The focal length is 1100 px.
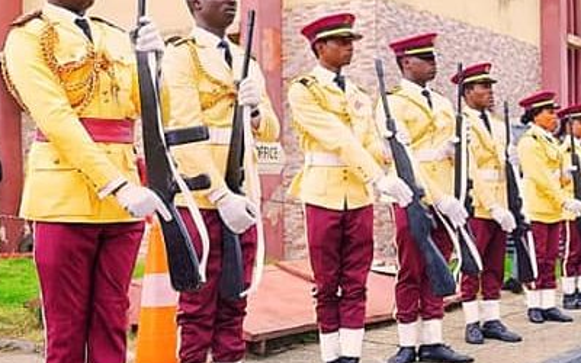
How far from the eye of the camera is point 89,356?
473 cm

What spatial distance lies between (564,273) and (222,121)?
6.57 meters

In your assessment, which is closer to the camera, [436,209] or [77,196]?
[77,196]

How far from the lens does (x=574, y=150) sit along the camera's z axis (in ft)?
37.9

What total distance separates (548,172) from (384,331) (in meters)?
2.27

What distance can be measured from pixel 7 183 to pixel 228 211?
37.5 ft

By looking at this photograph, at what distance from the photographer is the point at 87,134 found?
4586mm

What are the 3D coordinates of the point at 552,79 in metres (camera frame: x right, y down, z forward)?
(4.03, -1.57, 16.86)

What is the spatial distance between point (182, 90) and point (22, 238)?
947cm

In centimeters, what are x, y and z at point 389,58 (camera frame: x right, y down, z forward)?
(114, -141, 1259)

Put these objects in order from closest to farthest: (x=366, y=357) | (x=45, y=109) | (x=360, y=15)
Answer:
(x=45, y=109) < (x=366, y=357) < (x=360, y=15)

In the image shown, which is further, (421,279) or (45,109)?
(421,279)

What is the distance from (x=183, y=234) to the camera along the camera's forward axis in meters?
4.87

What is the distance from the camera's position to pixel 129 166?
4836 millimetres

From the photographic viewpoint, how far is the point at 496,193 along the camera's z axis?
9.23m

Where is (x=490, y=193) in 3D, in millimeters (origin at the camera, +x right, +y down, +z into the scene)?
(1668, 103, 9170)

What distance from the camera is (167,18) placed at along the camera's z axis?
14.6m

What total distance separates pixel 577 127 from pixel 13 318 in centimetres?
633

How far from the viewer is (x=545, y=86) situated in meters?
16.9

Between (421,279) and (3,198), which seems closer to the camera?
(421,279)

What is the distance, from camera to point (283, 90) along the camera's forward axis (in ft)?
43.4

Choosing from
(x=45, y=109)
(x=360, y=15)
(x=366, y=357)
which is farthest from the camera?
(x=360, y=15)

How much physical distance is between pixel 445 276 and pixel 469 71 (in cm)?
286
